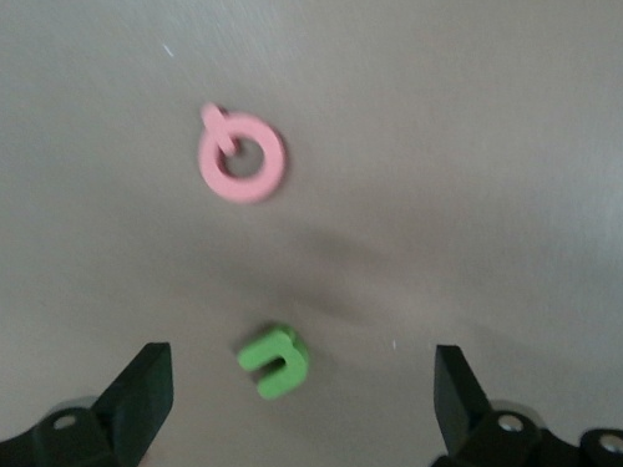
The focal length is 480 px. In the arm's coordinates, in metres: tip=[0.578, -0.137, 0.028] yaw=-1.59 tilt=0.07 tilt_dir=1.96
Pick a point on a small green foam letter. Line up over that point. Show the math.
Small green foam letter: pixel (280, 343)
Going straight down, the gripper lands at: (313, 333)
Error right in the image ≈ -0.012 m
Error up in the image ≈ 0.000 m
Image right, in the arm's axes = (cos(yaw), sin(yaw)) = (cos(-1.59), sin(-1.59)) = (-0.019, -1.000)
Image up, in the arm's axes = (-sin(yaw), cos(yaw)) = (1.000, -0.019)
Move = error right × image right + error up × image up = -0.012 × (-0.019, -1.000) + 0.000 × (1.000, -0.019) = (0.000, 0.012) m
Target = tip + move = (0.578, -0.137) + (0.000, 0.012) = (0.578, -0.125) m
Length of the move = √(0.000² + 0.012²) = 0.012 m
Lined up already (within 0.02 m)? 0.012 < 0.02, so yes
